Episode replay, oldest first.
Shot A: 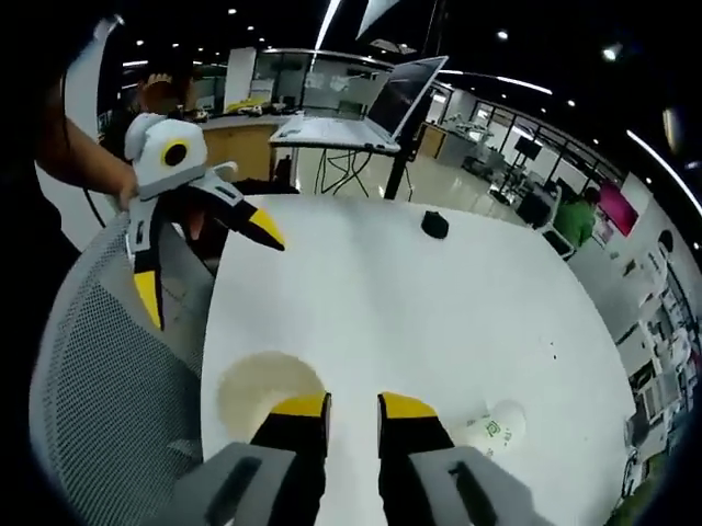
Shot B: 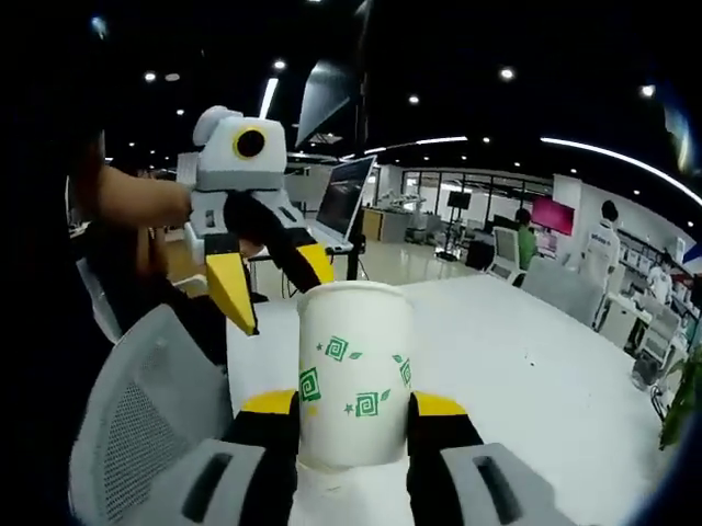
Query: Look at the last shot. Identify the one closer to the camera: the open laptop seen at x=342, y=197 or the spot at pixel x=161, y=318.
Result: The spot at pixel x=161, y=318.
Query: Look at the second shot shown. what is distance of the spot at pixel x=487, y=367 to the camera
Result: Approximately 41.1 centimetres.
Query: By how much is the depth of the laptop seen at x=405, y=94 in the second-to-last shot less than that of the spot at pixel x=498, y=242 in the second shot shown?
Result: 138.2 centimetres.
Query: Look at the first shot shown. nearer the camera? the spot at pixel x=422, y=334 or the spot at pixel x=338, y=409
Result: The spot at pixel x=338, y=409.
